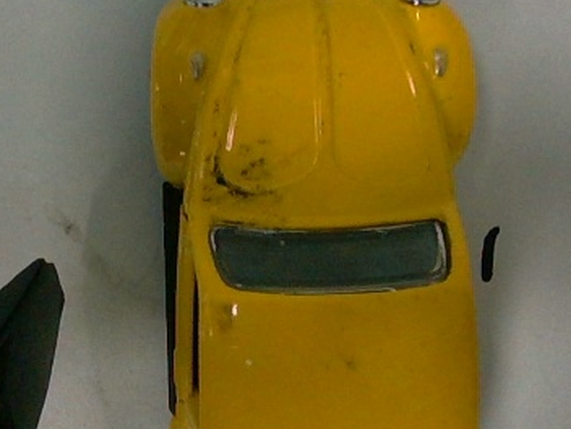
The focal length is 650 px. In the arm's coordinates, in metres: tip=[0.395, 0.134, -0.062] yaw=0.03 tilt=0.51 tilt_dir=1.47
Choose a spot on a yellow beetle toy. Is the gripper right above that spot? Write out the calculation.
Yellow beetle toy: pixel (317, 212)
Going straight down, the gripper lands at: (291, 265)
Error right in the picture ≈ 0.000 m
Error up in the picture ≈ 0.011 m
Picture right, in the arm's axes = (cos(yaw), sin(yaw)) = (cos(0.03), sin(0.03)) = (1.000, 0.030)
Picture up, in the arm's axes = (-sin(yaw), cos(yaw)) = (-0.030, 1.000)
Move = error right · picture right + error up · picture up = 0.000 · (1.000, 0.030) + 0.011 · (-0.030, 1.000) = (0.000, 0.011) m
New position = tip + move = (0.395, 0.134) + (0.000, 0.011) = (0.395, 0.145) m
Length of the move = √(0.000² + 0.011²) = 0.011 m
Lined up (within 0.02 m)? 0.011 < 0.02, so yes
